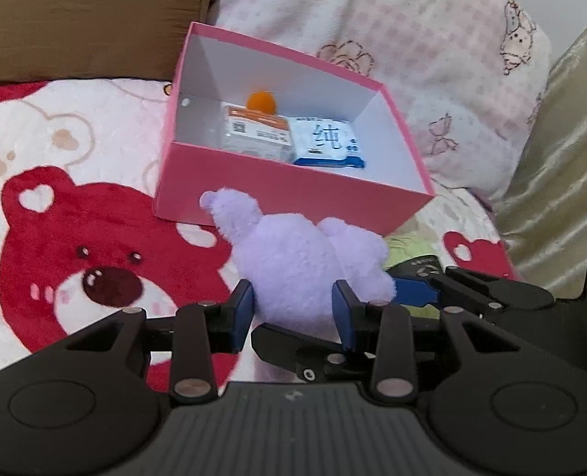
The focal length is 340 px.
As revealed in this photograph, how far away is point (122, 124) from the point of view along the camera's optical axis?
0.34m

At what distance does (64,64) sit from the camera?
309mm

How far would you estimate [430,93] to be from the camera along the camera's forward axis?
488 mm

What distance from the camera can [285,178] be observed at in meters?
0.29

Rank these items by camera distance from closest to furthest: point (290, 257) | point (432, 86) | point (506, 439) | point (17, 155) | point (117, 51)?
point (506, 439) → point (290, 257) → point (17, 155) → point (117, 51) → point (432, 86)

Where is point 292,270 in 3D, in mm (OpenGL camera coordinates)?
(0, -15, -153)

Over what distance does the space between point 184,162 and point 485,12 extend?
0.51 meters

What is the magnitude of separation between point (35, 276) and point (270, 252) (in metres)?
0.22

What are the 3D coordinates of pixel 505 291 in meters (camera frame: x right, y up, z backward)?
(0.123, -0.033, -0.172)

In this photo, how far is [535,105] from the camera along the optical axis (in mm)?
515

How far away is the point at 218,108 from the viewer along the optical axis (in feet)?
1.41

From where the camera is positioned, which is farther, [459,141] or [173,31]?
[459,141]

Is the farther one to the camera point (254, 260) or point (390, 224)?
point (390, 224)

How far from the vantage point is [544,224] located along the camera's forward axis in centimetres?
77.6

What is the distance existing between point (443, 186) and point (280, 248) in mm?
534

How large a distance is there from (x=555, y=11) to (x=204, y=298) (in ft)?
3.13

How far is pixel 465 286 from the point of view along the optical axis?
185mm
